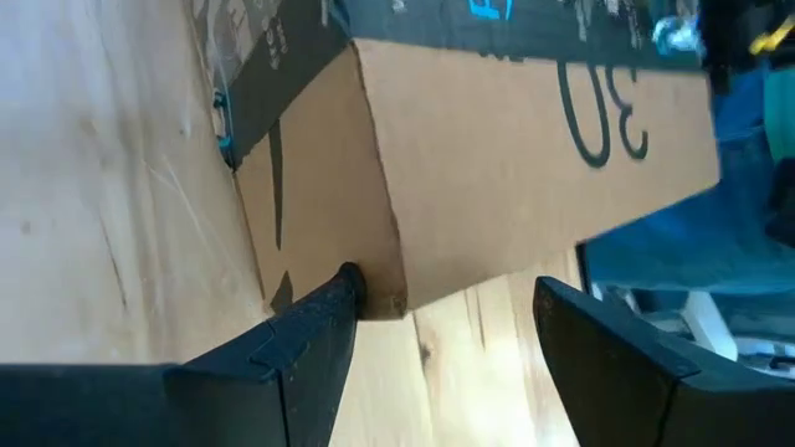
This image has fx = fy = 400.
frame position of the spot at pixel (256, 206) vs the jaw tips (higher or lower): higher
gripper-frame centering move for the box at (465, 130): right by 1 cm, then up by 4 cm
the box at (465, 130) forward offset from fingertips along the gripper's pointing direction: 2 cm
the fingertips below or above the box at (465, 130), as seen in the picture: below
